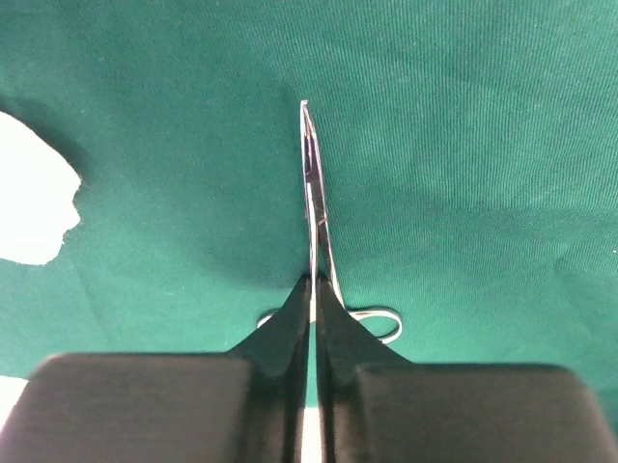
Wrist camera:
**Depth to the point at 196,223, please. Answer in centimeters. A rough figure will do. Reply in plain English.**
The estimated depth of the point at 196,223 from the camera is 12 centimetres.

**Depth to the point at 369,250, please. Answer in centimeters. A rough figure will do. Reply in plain English.**
The estimated depth of the point at 369,250 from the camera is 13 centimetres.

**Depth to the point at 553,316, please. Answer in centimeters. A rough figure will do. Reply in plain English.**
The estimated depth of the point at 553,316 from the camera is 16 centimetres.

